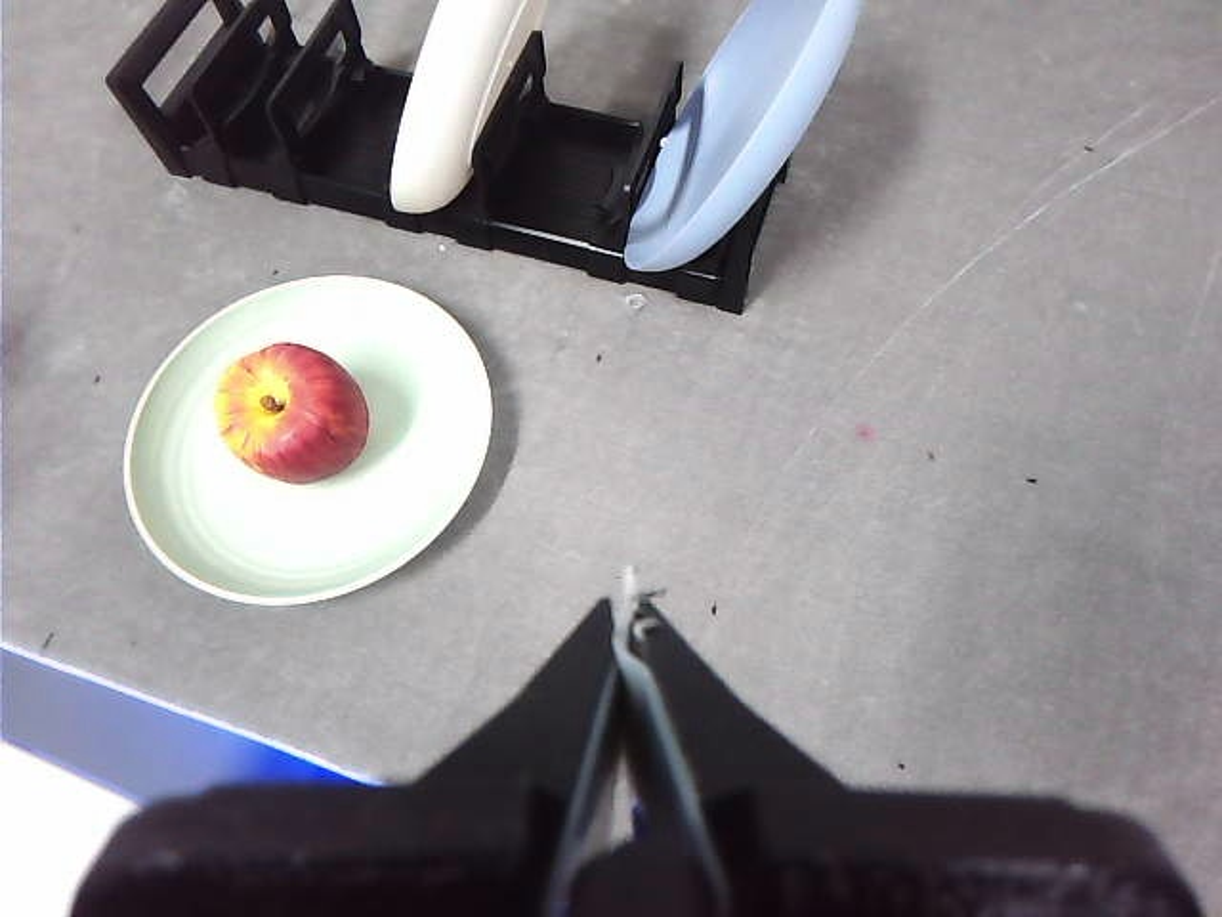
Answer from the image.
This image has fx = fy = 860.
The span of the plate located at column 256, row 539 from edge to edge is 0.20 m.
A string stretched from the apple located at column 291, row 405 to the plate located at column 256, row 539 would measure 0.09 m.
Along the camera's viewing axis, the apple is 0.42 m out.
